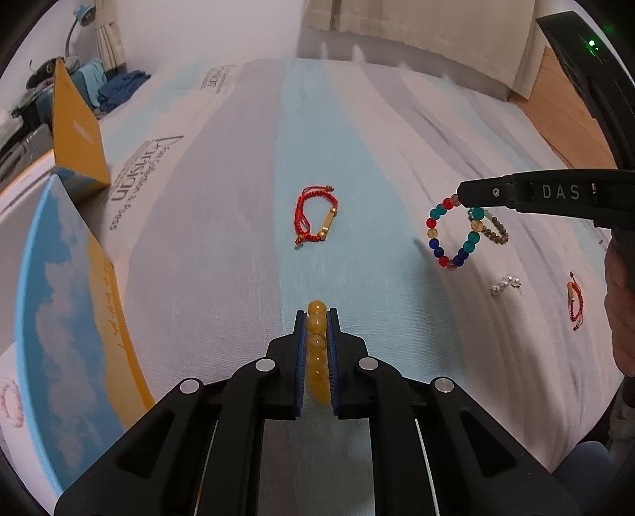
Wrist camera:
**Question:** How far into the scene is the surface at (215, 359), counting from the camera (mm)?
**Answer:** 151 mm from the camera.

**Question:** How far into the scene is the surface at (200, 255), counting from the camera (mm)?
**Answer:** 201 mm from the camera.

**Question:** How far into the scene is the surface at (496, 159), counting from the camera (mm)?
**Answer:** 430 mm from the camera.

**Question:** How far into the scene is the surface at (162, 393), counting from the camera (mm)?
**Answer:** 129 mm from the camera.

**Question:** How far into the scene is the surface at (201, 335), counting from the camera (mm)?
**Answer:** 159 mm from the camera.

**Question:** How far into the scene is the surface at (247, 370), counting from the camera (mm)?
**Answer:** 73 mm from the camera.

